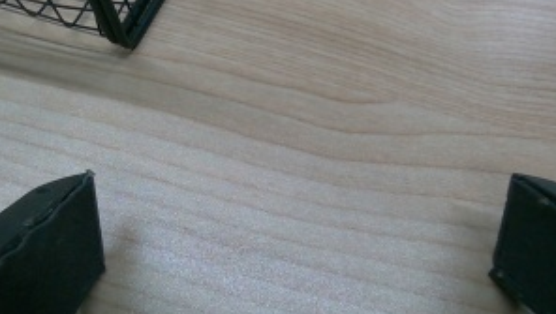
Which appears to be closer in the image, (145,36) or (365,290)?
(365,290)

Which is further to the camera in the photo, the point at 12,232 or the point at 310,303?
the point at 310,303

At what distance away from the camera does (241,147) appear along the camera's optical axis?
110 mm

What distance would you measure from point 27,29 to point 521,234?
14.6 centimetres

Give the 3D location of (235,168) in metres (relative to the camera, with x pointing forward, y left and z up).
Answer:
(0.107, 0.011, -0.003)

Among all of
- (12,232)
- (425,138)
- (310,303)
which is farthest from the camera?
(425,138)

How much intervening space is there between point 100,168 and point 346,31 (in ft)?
0.28

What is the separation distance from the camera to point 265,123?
0.374 ft

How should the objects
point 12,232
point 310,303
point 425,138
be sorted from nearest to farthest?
point 12,232 → point 310,303 → point 425,138

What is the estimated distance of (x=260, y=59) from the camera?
124 millimetres

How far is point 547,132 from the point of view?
0.12 meters

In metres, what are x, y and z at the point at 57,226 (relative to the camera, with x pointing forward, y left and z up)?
(0.068, 0.038, -0.012)

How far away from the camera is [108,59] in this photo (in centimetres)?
12.2

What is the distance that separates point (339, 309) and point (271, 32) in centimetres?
8.4

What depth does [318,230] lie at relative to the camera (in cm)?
10.0

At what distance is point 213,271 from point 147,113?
0.160 feet

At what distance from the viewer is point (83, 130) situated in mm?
111

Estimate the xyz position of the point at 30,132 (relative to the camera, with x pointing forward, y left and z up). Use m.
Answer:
(0.110, 0.069, 0.007)

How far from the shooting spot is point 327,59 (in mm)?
125

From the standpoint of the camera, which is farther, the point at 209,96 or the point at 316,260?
the point at 209,96

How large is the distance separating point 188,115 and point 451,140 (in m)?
0.07

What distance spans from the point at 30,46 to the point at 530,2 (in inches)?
6.39

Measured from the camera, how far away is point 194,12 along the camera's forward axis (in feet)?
0.43
